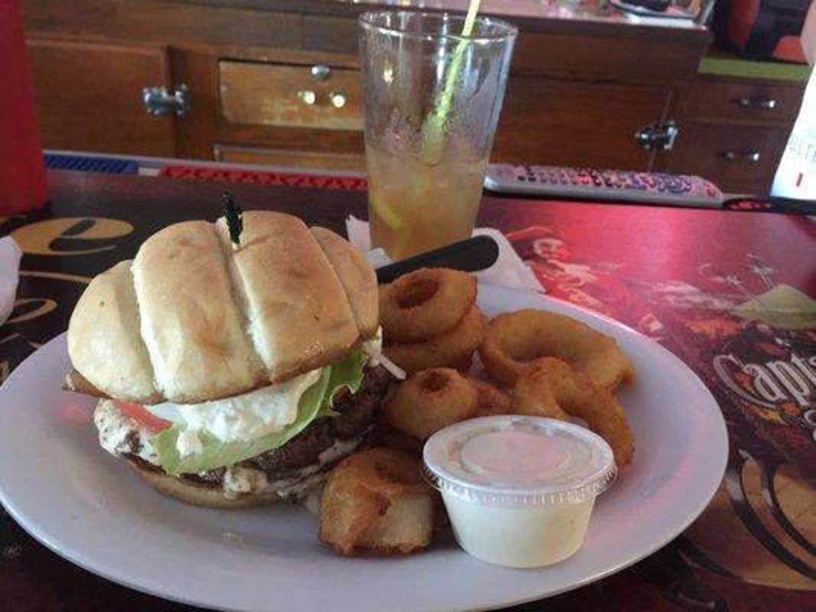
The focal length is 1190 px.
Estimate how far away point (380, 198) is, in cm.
66.8
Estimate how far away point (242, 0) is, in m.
1.098
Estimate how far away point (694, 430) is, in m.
0.502
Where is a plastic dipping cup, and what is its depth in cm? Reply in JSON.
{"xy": [519, 485], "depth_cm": 42.9}
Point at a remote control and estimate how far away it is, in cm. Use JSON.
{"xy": [603, 185], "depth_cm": 82.5}
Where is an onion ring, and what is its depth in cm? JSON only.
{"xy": [551, 341], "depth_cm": 56.4}
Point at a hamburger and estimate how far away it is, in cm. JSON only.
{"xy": [231, 358], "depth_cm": 44.6}
